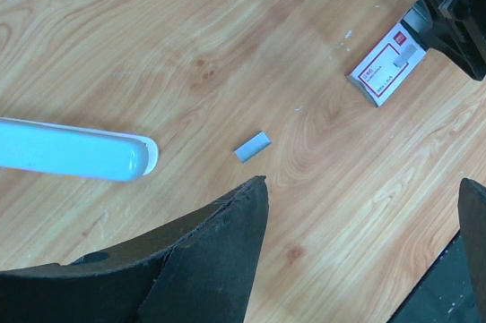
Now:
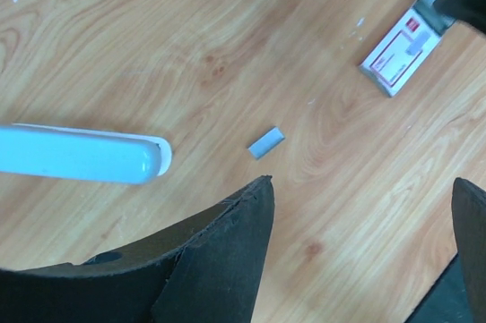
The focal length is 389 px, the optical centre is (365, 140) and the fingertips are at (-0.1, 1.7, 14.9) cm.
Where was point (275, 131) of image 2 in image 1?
[261, 135]
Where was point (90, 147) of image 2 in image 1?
[76, 143]
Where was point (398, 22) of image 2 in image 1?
[386, 36]
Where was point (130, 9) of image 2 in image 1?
[124, 11]
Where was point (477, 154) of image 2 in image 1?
[457, 165]
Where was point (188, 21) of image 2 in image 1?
[181, 25]
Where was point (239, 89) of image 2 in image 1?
[228, 93]
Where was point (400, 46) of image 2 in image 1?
[387, 58]
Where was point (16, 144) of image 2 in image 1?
[3, 137]
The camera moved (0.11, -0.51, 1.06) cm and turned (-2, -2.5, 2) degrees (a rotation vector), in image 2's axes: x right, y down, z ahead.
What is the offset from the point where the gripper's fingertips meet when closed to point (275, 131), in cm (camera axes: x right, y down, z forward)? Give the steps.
Same point in image 1: (261, 135)
Lens distortion: small
With the camera's turn undone = (261, 135) rotated by (2, 2.5, -2) degrees = (279, 125)
Parallax in y = 125 - 131 = -6 px, too small to triangulate
Depth by eye ≈ 31.5 cm
Right of the camera = (x - centre x) * depth / focal length = (275 - 365) * 31.5 / 389 = -7.3 cm
Down from the camera = (y - centre y) * depth / focal length = (131 - 140) * 31.5 / 389 = -0.7 cm
Offset = (right, down, depth) - fingertips = (-7.3, -0.7, 31.5) - (-0.1, 1.7, 14.9) = (-7.2, -2.4, 16.6) cm
Between the fingers? no
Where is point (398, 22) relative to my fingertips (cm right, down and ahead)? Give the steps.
Same point in image 1: (386, 36)
Lens distortion: small
With the camera's turn undone = (386, 36) rotated by (2, 2.5, -2) degrees = (399, 20)
Parallax in y = 20 - 22 = -2 px, too small to triangulate
Depth by eye ≈ 32.7 cm
Right of the camera = (x - centre x) * depth / focal length = (398 - 365) * 32.7 / 389 = 2.8 cm
Down from the camera = (y - centre y) * depth / focal length = (22 - 140) * 32.7 / 389 = -9.9 cm
Offset = (right, down, depth) - fingertips = (2.8, -9.9, 32.7) - (-0.1, 1.7, 14.9) = (2.9, -11.6, 17.8) cm
Between the fingers? no
